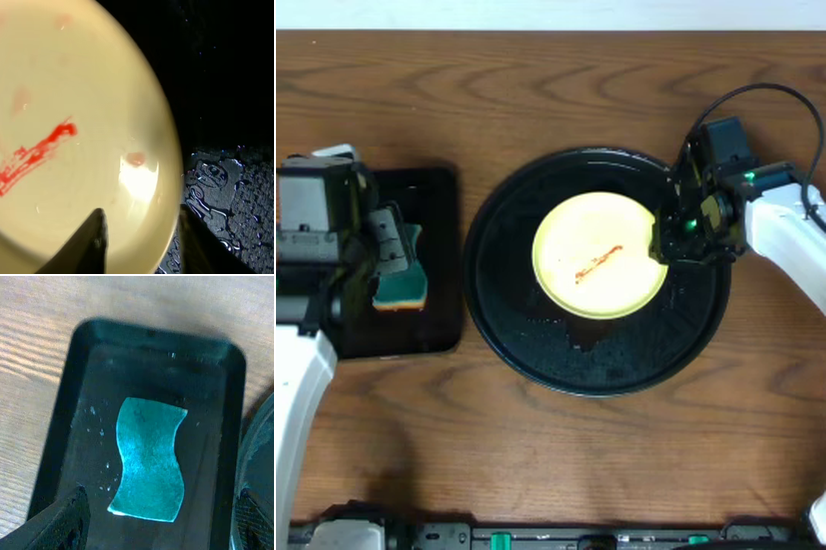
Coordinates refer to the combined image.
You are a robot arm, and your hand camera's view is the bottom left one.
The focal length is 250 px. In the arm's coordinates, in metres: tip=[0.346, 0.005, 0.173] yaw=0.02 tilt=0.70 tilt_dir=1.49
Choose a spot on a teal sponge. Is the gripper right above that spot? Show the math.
Teal sponge: pixel (148, 458)
Where the gripper would land: (148, 484)
Offset right in the image ~ -0.001 m
Offset up in the image ~ 0.023 m
Image right, in the arm's axes = (cos(yaw), sin(yaw)) = (cos(0.02), sin(0.02)) = (1.000, 0.020)
Image up, in the arm's axes = (-sin(yaw), cos(yaw)) = (-0.020, 1.000)
Move = offset right * image right + offset up * image up = -0.001 * (1.000, 0.020) + 0.023 * (-0.020, 1.000) = (-0.001, 0.023) m
New position = tip + move = (0.346, 0.005) + (-0.001, 0.023) = (0.345, 0.028) m
Distance to move = sqrt((-0.001)**2 + 0.023**2) = 0.023 m
Lined up (within 0.02 m)? 0.023 >= 0.02, so no
